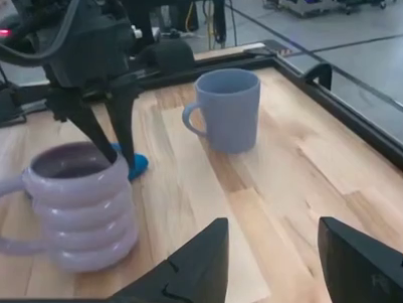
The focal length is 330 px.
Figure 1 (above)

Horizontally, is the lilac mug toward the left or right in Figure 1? left
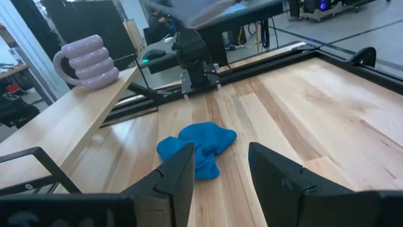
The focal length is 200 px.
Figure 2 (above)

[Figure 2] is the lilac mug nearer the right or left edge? left
